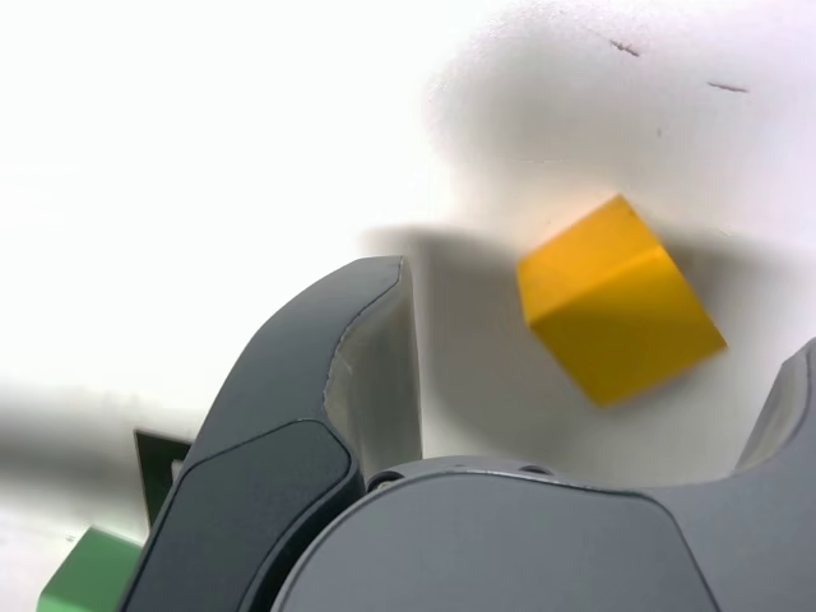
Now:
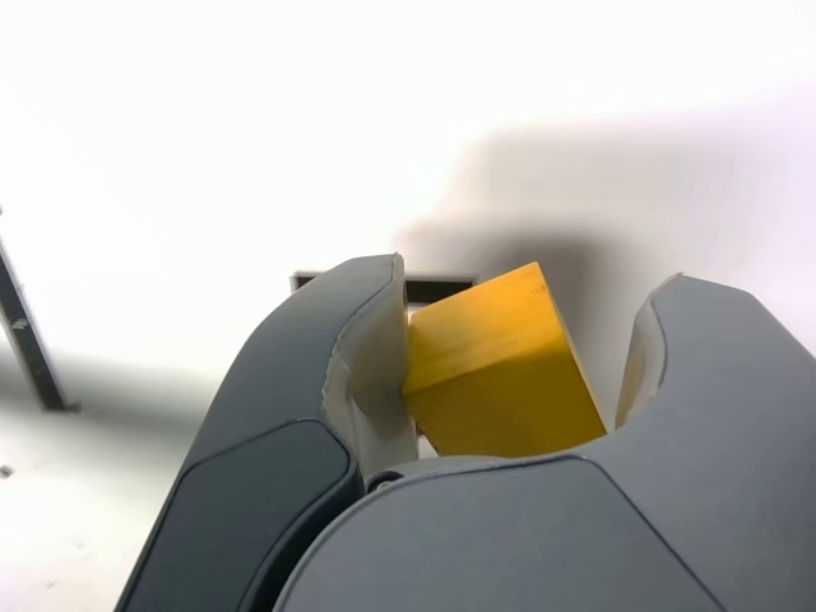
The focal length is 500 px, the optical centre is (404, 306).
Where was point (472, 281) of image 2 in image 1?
hidden
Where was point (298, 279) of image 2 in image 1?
[138, 434]
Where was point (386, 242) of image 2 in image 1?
hidden
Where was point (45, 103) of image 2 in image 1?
out of view
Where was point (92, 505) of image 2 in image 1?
out of view
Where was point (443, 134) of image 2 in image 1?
hidden
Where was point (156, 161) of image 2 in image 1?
out of view
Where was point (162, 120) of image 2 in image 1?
out of view
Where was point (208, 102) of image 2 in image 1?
[38, 257]
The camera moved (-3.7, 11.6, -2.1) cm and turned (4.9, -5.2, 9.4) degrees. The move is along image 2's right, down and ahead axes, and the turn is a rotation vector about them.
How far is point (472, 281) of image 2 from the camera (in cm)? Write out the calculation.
Match in image 1: hidden, so can't triangulate
Depth by eye: about 25.7 cm
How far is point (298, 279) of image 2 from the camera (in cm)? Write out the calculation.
Match in image 1: (138, 434)
Lens distortion: small
Without the rotation = (138, 434) rotated by (-4.9, 5.2, -9.4) degrees = (214, 512)
Disparity in y = 512 - 279 = 233 px
Pixels from centre = 512 - 306 = 206 px
Depth = (focal length * move down - pixels from centre * move ahead) / disparity = (500 * 11.6 - 206 * (-2.1)) / 233 = (5800 - (-432.6)) / 233 = 6232.6 / 233 = 26.7 cm
